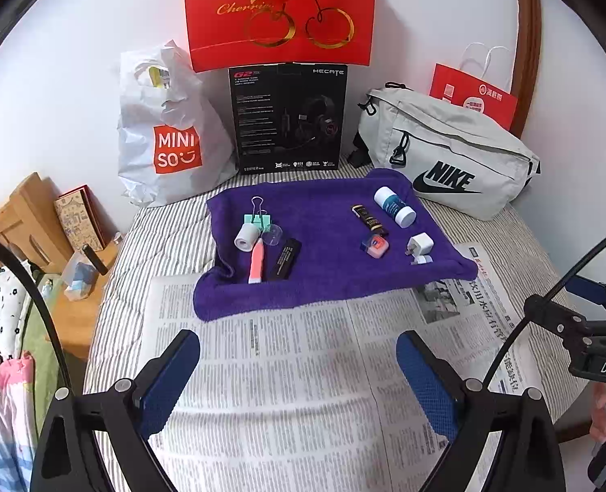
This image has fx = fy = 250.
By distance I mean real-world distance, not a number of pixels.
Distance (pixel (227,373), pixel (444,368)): 233 mm
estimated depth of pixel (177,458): 161 mm
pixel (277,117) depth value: 422 mm
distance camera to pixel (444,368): 73 mm
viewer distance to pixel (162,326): 270 mm
